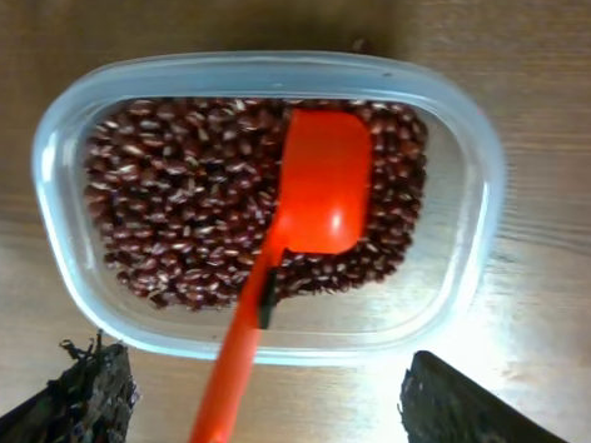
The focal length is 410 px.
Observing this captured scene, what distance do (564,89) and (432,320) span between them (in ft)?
0.406

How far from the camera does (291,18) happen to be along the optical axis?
18.0cm

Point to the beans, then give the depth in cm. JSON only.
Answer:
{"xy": [177, 194], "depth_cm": 15.5}

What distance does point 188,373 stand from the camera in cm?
28.5

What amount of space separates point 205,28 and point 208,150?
69mm

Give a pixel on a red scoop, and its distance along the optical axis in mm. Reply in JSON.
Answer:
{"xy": [322, 183], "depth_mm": 144}

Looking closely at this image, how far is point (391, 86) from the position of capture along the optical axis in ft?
0.402

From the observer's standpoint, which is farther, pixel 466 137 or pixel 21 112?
pixel 21 112

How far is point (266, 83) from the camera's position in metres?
0.127

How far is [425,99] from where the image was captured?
125mm

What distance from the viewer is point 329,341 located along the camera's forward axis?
0.175m

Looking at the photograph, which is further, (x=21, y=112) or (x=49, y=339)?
(x=49, y=339)

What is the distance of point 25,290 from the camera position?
25.6cm

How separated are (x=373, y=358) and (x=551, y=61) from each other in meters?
0.153

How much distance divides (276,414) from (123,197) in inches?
8.65

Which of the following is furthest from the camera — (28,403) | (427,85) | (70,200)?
(70,200)

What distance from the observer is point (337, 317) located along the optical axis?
25.8 centimetres

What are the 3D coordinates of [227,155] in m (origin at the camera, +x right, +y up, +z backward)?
(-0.026, 0.025, -0.155)

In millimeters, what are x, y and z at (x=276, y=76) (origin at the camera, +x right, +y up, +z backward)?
(-6, 45, -126)

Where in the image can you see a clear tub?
(51, 133)
